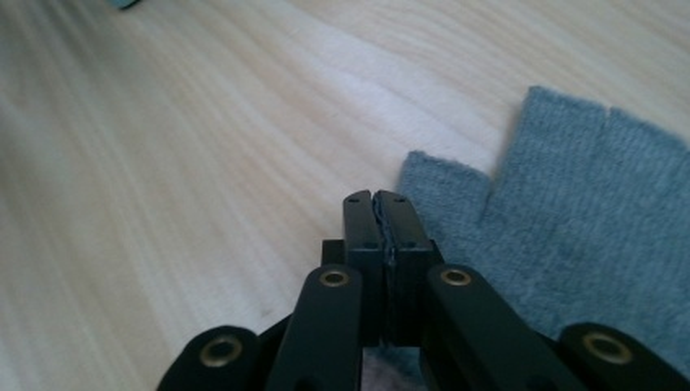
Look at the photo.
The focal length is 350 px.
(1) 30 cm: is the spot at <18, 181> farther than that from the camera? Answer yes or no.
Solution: No.
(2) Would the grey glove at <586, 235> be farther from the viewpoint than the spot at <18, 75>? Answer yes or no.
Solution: No.
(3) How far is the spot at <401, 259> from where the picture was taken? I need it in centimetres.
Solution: It's 7.4 cm away.
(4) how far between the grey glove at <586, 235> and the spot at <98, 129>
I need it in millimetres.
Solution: The distance is about 171 mm.
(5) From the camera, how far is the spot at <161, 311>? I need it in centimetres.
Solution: Depth: 11.4 cm.
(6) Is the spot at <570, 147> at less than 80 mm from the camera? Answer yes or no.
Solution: No.
